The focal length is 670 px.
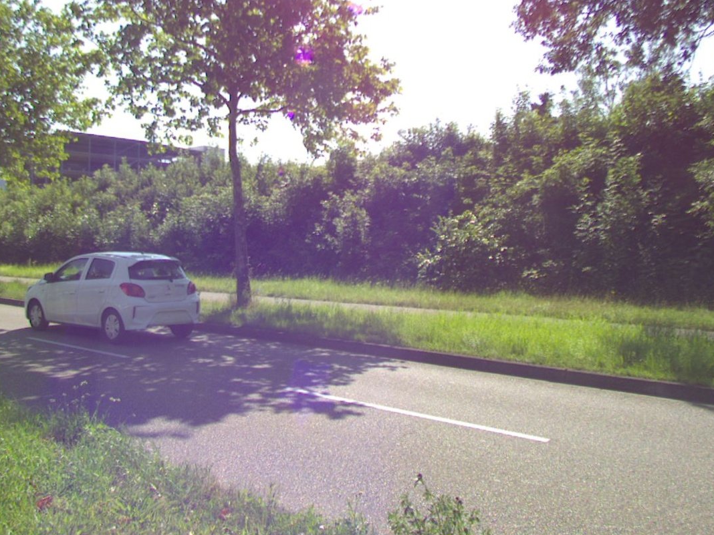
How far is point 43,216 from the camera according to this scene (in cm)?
4448

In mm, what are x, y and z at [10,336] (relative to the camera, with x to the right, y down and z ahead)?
(-6138, 1225, 11194)

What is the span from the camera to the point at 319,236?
27856 millimetres

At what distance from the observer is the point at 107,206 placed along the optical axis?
1622 inches

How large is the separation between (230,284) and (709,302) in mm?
13864

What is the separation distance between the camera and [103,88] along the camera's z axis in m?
15.6

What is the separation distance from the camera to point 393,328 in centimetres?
1151

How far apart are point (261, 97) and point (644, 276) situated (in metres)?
12.4

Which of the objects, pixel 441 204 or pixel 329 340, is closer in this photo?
pixel 329 340

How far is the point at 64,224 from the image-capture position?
3826 centimetres

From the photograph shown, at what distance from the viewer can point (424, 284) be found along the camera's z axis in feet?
77.2

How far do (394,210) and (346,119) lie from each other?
14.0 meters

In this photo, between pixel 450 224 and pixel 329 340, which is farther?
pixel 450 224

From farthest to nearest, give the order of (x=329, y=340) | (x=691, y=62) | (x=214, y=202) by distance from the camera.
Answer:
(x=214, y=202) > (x=691, y=62) > (x=329, y=340)

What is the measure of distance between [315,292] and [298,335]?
35.2 ft

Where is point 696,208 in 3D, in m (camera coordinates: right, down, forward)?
(8.64, -1.51, 18.57)

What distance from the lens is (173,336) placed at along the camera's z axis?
9.65 m

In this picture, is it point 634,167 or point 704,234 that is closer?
point 704,234

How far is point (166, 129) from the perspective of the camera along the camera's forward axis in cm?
1668

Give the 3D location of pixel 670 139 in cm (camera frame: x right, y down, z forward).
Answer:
(1014, -411, 2339)

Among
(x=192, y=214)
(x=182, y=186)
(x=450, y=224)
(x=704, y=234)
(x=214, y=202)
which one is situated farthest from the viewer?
(x=182, y=186)

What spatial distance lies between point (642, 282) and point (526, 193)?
623cm

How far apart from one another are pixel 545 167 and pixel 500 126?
174 inches
